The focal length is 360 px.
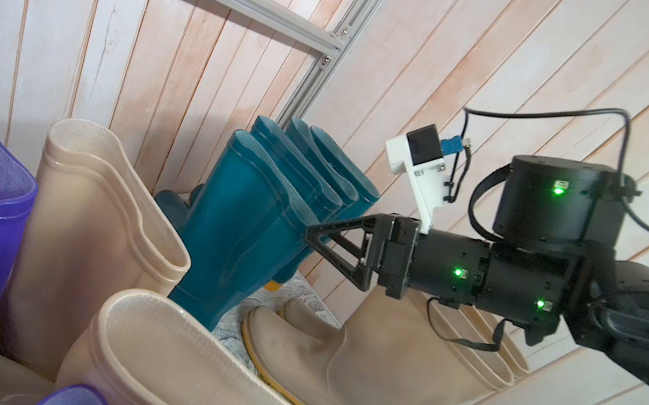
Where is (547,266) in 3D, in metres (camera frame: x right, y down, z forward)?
(0.165, 0.048, 0.322)

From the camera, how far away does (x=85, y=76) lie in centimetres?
42.5

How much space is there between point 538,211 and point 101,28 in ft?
1.599

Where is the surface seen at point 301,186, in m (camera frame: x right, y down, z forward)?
(-0.034, -0.018, 0.469)

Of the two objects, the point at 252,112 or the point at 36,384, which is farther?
the point at 252,112

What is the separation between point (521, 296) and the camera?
32.2 cm

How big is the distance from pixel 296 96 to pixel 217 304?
0.487 metres

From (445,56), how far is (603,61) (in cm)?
20.8

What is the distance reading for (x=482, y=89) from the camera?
700mm

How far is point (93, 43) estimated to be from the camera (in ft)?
1.344

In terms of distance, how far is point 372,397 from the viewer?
485mm

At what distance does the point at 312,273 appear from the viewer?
86.8 centimetres

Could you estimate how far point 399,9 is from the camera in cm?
73.6

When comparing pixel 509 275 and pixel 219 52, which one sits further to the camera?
pixel 219 52

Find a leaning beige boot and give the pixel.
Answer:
[210,383]

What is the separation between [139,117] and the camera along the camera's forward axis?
1.734 feet

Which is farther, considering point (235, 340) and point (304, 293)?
point (304, 293)

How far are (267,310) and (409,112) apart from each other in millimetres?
442
